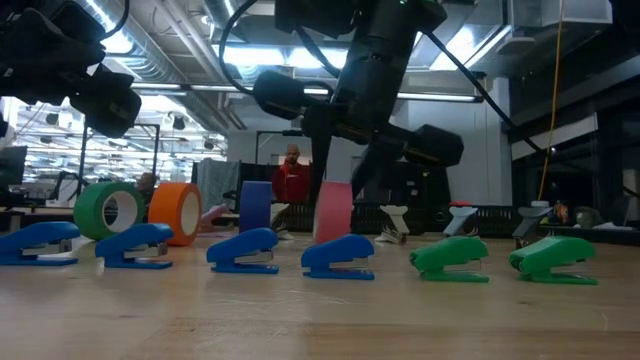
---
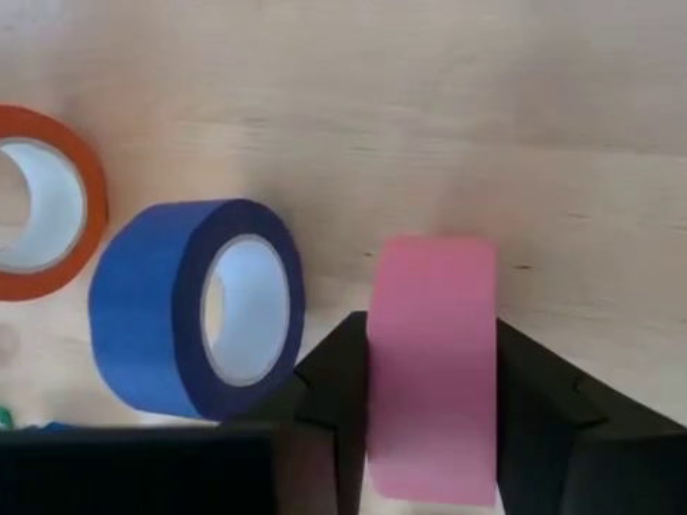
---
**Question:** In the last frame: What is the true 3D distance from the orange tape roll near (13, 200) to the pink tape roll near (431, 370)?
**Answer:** Approx. 0.196 metres

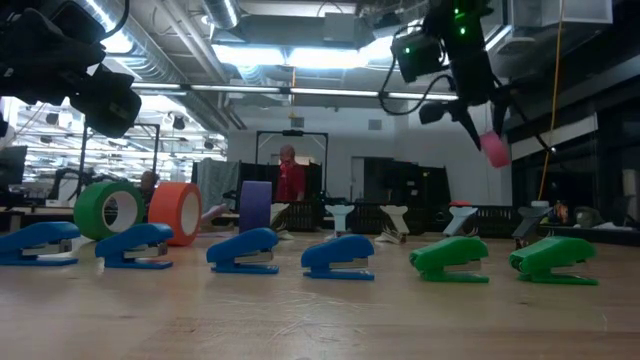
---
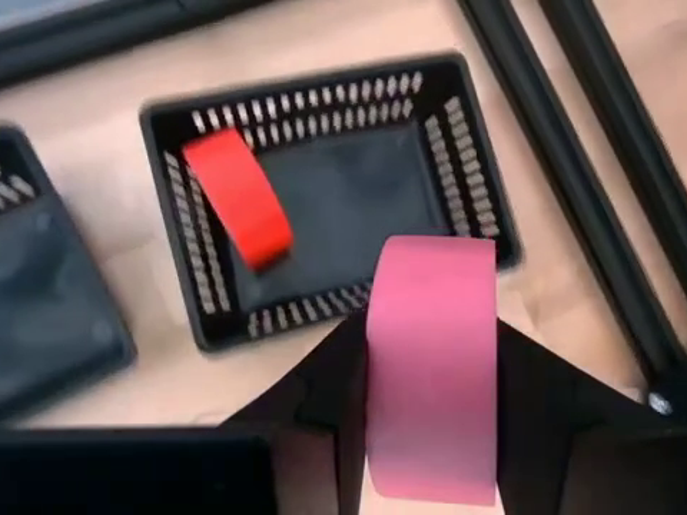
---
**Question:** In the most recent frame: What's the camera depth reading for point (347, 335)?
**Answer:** Approx. 0.091 metres

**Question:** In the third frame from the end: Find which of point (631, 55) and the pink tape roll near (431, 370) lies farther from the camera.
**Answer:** Point (631, 55)

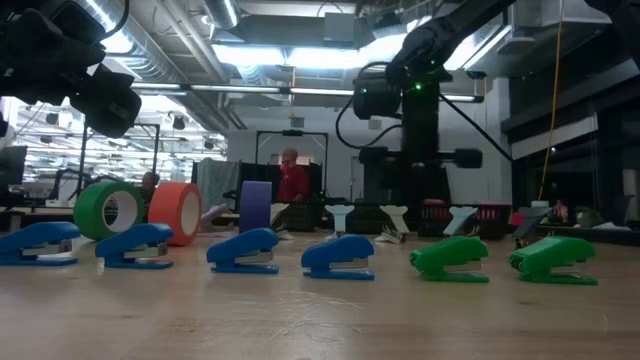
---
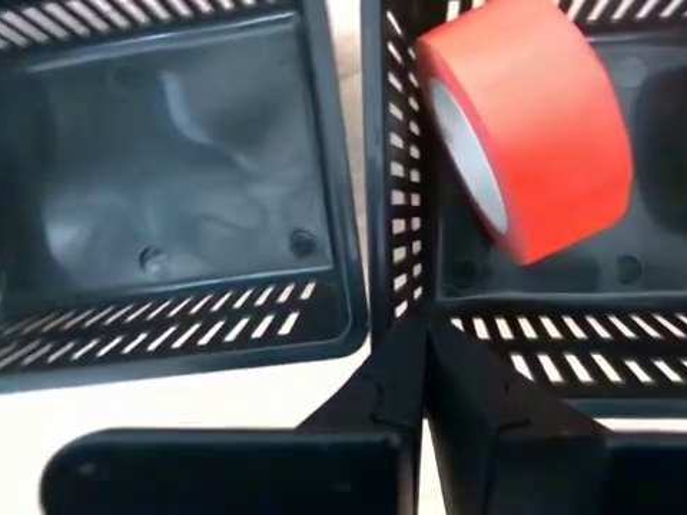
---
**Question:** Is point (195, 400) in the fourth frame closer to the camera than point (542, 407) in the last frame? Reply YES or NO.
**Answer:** NO

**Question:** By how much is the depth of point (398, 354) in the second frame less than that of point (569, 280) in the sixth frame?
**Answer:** 0.061 metres

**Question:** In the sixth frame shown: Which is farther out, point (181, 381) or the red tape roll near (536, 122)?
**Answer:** Point (181, 381)

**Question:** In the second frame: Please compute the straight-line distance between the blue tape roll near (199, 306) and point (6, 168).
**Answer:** Approx. 0.140 metres

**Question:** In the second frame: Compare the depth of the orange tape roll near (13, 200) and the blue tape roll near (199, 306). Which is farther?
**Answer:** The orange tape roll

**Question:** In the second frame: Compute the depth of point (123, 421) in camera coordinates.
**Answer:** Approx. 0.214 metres

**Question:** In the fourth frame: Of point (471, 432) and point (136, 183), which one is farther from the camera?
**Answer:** Point (136, 183)

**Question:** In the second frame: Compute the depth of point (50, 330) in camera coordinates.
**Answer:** Approx. 0.215 metres

